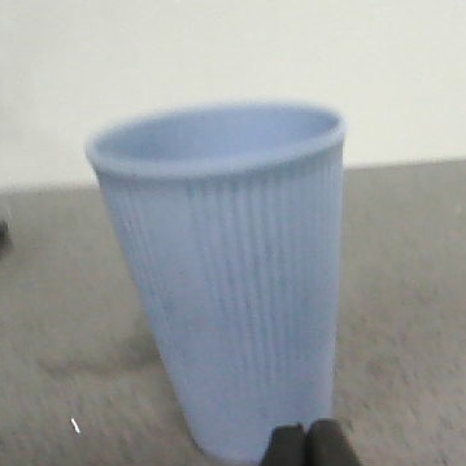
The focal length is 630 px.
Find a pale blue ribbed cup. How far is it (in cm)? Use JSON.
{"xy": [222, 195], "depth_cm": 17.3}
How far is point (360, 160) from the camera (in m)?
0.548
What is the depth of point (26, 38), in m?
0.504
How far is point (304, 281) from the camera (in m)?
0.199
